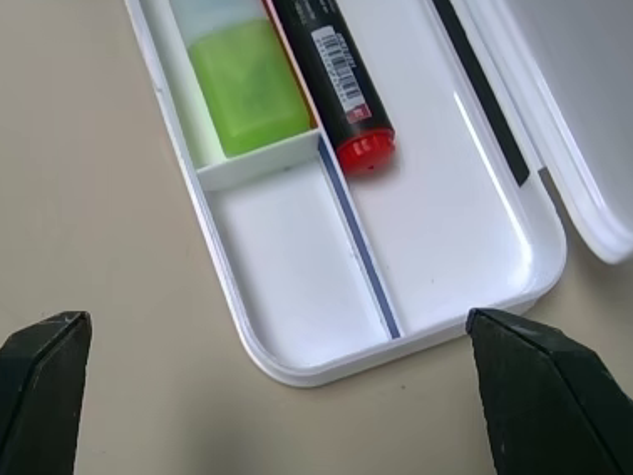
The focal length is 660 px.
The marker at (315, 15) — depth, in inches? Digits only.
7.6
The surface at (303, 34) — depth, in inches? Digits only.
7.6
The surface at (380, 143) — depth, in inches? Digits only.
7.2
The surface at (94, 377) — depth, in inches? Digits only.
6.8
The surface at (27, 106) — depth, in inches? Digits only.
7.8
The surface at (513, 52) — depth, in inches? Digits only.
7.4
